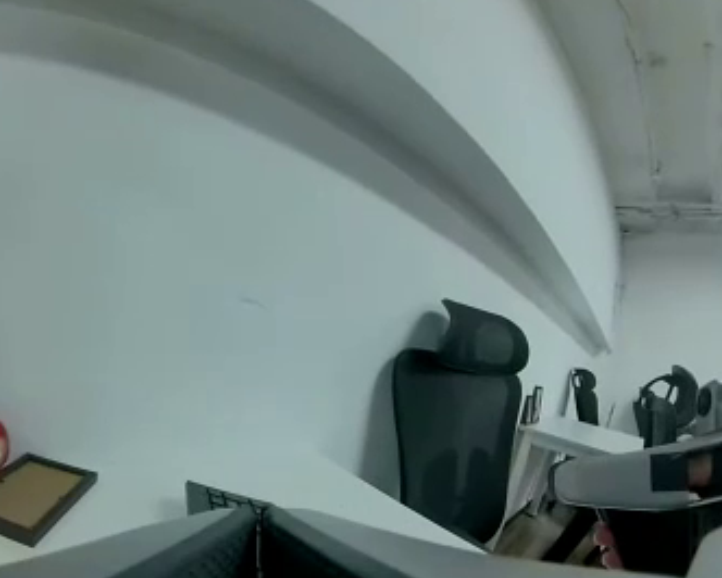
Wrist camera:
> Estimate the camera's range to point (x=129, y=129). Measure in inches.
15.4 inches
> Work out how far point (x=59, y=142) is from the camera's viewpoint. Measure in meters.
0.319 meters
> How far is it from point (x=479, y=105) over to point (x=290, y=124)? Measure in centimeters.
51.5 centimeters
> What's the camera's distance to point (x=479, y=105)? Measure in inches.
32.9 inches
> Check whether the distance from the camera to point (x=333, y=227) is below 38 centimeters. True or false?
false
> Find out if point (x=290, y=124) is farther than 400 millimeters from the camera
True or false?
true
